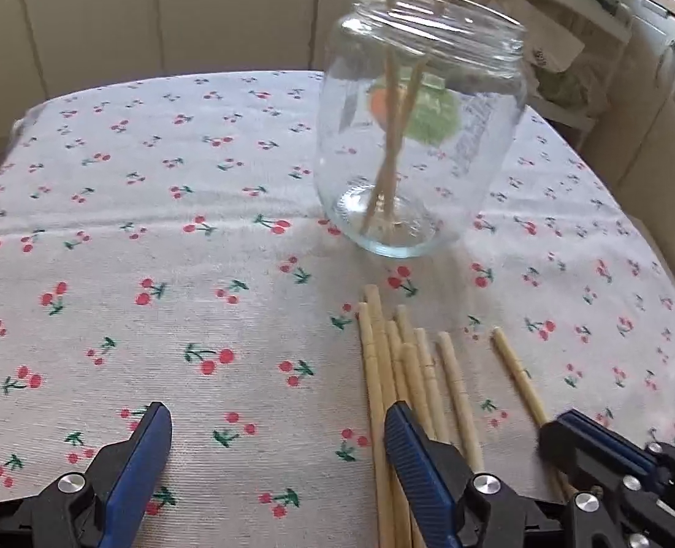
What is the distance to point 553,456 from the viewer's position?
12.0cm

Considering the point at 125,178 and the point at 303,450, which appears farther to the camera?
the point at 125,178

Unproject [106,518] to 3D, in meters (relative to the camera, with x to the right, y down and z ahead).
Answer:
(-0.047, 0.051, 0.056)

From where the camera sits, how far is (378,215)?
165 mm

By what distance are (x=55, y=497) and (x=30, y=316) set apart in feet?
0.345

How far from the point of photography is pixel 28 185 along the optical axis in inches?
6.81

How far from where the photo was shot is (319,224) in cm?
18.6

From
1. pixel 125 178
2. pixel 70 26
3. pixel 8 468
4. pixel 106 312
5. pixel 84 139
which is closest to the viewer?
pixel 8 468

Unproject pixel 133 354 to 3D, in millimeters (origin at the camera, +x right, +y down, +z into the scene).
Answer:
(-76, 30, 125)

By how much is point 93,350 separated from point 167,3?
89.2cm

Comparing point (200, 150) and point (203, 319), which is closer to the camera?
point (203, 319)

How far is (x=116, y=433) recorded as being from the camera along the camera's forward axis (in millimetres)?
104

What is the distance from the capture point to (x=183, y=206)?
0.588 feet

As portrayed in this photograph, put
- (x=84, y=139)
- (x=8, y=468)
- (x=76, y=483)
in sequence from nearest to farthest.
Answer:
(x=76, y=483), (x=8, y=468), (x=84, y=139)

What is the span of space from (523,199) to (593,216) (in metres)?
0.075

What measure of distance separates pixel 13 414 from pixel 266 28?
0.914 metres

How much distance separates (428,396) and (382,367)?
0.83 inches

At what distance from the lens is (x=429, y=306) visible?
165 mm

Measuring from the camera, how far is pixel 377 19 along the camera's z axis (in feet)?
0.350

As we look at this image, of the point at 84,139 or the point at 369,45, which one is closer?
the point at 369,45

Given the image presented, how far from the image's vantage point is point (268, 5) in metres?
0.702

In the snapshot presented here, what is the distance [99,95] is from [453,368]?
32.8 cm

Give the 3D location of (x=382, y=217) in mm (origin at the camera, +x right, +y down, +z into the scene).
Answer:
(20, -25, 166)
